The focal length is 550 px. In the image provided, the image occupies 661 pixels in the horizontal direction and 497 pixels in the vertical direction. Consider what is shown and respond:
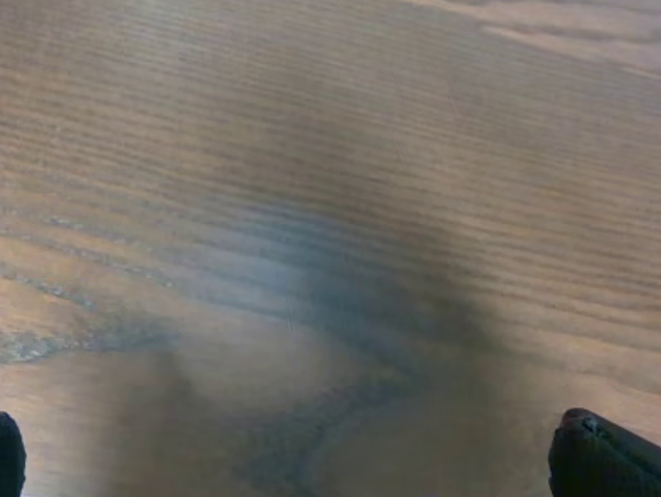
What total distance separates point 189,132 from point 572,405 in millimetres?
171

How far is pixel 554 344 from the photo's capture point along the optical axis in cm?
20.8

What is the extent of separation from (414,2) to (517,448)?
0.204 meters

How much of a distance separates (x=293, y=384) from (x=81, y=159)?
10.8 centimetres

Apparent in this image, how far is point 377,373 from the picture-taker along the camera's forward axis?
0.605 feet

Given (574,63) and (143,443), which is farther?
(574,63)

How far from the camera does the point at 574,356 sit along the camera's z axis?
0.684ft

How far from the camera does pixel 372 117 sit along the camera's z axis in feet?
0.757

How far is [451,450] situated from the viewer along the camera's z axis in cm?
18.0

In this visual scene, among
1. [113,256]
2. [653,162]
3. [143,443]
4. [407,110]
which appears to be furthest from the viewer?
[653,162]

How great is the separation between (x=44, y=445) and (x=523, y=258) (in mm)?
181

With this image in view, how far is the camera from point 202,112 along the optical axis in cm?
20.9

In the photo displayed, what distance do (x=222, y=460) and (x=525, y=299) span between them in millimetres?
126

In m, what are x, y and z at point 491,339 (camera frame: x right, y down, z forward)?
(0.057, 0.033, 0.202)

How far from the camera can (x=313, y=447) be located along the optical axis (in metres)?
0.168

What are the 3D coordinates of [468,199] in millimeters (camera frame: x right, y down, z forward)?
(55, -20, 226)

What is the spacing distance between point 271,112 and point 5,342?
12.8cm

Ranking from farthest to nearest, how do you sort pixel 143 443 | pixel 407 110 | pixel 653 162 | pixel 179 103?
pixel 653 162, pixel 407 110, pixel 179 103, pixel 143 443

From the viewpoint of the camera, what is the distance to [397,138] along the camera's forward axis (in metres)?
0.230

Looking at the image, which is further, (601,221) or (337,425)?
(601,221)

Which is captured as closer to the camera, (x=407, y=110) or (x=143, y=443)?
(x=143, y=443)

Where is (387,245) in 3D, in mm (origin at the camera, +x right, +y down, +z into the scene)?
(21, -1, 207)

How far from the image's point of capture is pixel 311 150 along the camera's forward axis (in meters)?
0.215
